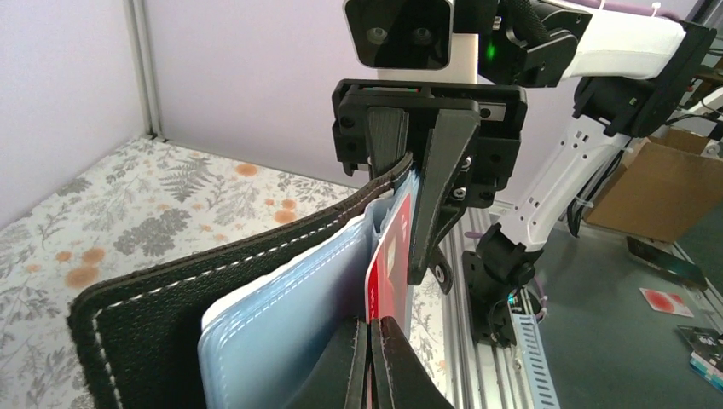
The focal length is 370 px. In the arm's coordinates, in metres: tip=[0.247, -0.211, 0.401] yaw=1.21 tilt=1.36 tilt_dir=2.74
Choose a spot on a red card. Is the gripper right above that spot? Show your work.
Red card: pixel (384, 274)
Spot straight below the gripper: below the image
Gap right in the image ≈ 0.004 m
Gap up in the image ≈ 0.021 m
Image right, in the arm's axes = (cos(yaw), sin(yaw)) = (cos(1.21), sin(1.21)) = (0.353, 0.936)
Image up, in the arm's axes = (-sin(yaw), cos(yaw)) = (-0.936, 0.353)
Move = gap right * image right + gap up * image up = 0.004 * (0.353, 0.936) + 0.021 * (-0.936, 0.353) = (-0.018, 0.011) m
Target = tip + move = (0.247, -0.211) + (-0.018, 0.011) = (0.229, -0.200) m
Distance to move = sqrt((-0.018)^2 + 0.011^2) = 0.021 m
Lined up (within 0.02 m)? 0.021 >= 0.02, so no
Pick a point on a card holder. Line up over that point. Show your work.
Card holder: pixel (134, 319)
Spot straight below the gripper: below the image
Gap right in the image ≈ -0.042 m
Gap up in the image ≈ -0.021 m, ignoring height (the point only appears above the landing spot because of the viewpoint)
Image right, in the arm's axes = (cos(yaw), sin(yaw)) = (cos(1.21), sin(1.21)) = (0.353, 0.936)
Image up, in the arm's axes = (-sin(yaw), cos(yaw)) = (-0.936, 0.353)
Move = gap right * image right + gap up * image up = -0.042 * (0.353, 0.936) + (-0.021) * (-0.936, 0.353) = (0.005, -0.047) m
Target = tip + move = (0.247, -0.211) + (0.005, -0.047) = (0.252, -0.258) m
Distance to move = sqrt(0.005^2 + (-0.047)^2) = 0.047 m
Already lined up (within 0.02 m)? 0.047 >= 0.02, so no
